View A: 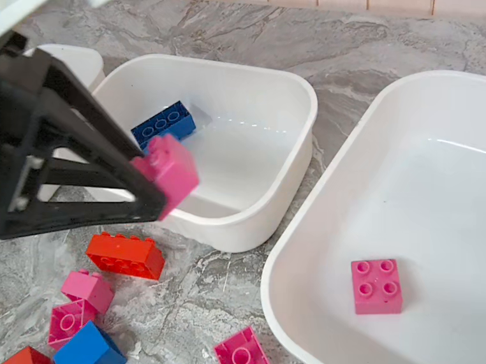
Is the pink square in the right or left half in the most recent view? right
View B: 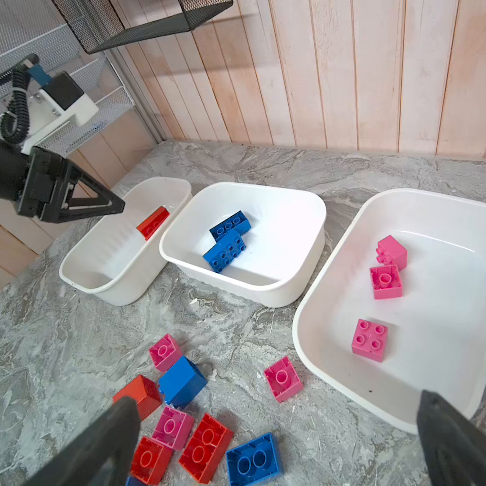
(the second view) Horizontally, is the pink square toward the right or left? right
